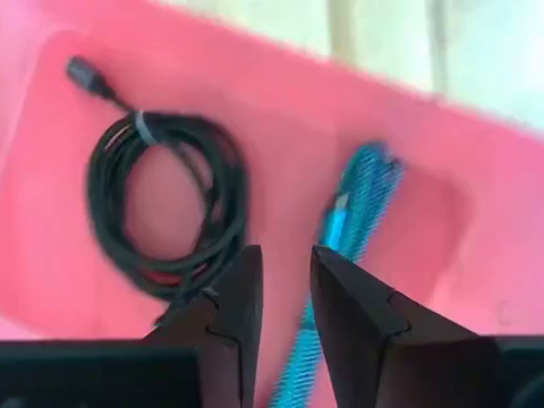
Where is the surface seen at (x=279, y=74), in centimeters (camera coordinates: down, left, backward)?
(-6.1, -0.3, -17.3)

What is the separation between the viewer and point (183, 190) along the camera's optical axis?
7.19 inches

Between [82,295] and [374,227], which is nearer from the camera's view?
[374,227]

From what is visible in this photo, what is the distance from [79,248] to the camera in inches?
7.68

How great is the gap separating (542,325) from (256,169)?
0.140 meters

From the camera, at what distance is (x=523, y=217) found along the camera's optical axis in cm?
15.9

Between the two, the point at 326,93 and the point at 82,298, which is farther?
the point at 82,298

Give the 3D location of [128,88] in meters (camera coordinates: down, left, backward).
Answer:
(-0.059, 0.074, -0.186)

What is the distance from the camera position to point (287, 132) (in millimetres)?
174

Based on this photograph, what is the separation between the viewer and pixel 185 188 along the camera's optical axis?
0.598ft

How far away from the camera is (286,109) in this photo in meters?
0.173

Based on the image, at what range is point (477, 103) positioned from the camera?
15.9cm

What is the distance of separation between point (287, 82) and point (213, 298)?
127 mm

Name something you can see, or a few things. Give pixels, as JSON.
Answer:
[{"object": "black coiled cable", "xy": [163, 204]}, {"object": "braided blue cable", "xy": [351, 227]}]

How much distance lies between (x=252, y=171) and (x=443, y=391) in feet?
0.465

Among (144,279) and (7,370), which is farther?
(144,279)

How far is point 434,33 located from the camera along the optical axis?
6.34 inches

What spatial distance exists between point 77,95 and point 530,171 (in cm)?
21.9
